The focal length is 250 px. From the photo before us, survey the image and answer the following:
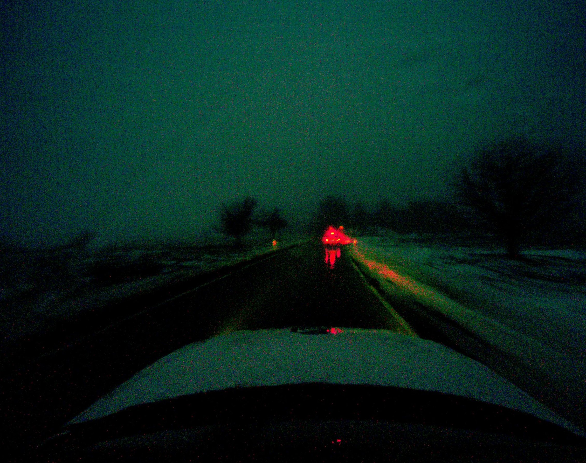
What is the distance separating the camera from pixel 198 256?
2046 cm

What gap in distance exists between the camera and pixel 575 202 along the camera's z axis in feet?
32.0

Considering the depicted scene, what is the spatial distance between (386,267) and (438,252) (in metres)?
9.43

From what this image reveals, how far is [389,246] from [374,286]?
17756mm

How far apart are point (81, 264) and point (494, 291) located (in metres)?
21.7

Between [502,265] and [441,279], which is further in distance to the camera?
[502,265]

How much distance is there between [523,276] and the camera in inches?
310

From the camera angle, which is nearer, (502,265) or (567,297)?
(567,297)

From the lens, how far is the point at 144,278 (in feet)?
31.0

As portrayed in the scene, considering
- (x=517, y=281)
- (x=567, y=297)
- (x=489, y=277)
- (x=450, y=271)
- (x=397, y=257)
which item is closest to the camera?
(x=567, y=297)

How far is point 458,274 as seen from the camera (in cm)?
848

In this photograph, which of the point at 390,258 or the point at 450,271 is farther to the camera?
the point at 390,258

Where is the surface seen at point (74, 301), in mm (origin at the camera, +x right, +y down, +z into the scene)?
(-5256, 1670, 6426)

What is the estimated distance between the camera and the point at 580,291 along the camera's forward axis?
5.79m

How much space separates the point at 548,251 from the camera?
1396 cm

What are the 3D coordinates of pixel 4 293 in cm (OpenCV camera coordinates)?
(-902, 193, 846)

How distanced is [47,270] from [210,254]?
949 centimetres

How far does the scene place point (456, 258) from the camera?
12.5 metres

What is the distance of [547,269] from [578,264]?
187 cm

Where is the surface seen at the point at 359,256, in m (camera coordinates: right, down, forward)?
(4.09, 1.48, 15.04)

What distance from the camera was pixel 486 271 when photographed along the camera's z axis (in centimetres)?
884

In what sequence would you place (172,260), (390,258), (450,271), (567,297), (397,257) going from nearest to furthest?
(567,297) < (450,271) < (390,258) < (397,257) < (172,260)

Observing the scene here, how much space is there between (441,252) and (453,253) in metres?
1.60
